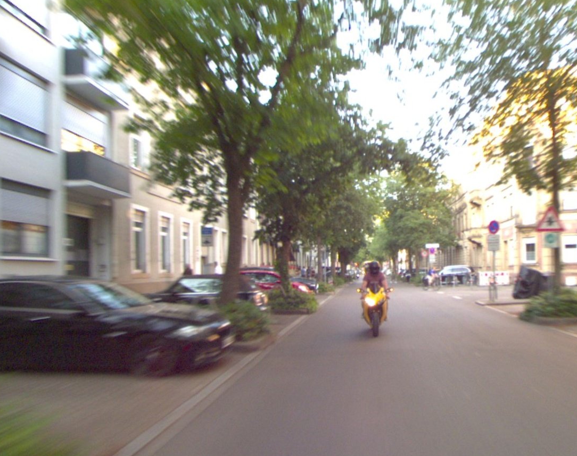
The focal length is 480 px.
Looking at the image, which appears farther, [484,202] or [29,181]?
[484,202]

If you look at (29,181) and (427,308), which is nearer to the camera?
(29,181)

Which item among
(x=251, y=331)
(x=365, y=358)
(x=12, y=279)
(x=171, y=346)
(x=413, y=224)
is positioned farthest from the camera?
(x=413, y=224)

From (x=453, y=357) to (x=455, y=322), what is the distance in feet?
18.7

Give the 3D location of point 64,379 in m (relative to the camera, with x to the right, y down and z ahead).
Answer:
(-3.23, 2.27, 7.62)

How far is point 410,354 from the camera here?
8762 mm

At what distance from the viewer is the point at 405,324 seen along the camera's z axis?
43.3ft

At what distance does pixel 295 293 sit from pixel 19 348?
11.8 m

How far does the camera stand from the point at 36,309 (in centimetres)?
731

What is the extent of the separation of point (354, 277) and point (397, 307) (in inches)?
1893

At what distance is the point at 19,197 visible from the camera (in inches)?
535

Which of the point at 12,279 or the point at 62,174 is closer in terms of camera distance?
the point at 12,279

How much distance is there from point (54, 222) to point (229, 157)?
21.9ft

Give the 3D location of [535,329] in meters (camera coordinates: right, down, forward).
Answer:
(6.58, 2.66, 11.79)

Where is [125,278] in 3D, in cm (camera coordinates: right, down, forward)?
(-566, 191, 1857)

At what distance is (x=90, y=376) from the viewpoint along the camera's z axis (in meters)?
7.87

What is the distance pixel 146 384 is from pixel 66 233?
35.3 feet

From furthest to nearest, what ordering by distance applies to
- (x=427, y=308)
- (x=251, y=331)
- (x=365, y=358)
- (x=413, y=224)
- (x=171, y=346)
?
1. (x=413, y=224)
2. (x=427, y=308)
3. (x=251, y=331)
4. (x=365, y=358)
5. (x=171, y=346)

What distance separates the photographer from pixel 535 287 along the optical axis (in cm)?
1994

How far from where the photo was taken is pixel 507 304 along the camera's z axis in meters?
18.1

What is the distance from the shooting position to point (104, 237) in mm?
17720

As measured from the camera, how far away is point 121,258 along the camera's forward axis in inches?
722

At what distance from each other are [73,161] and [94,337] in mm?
10018
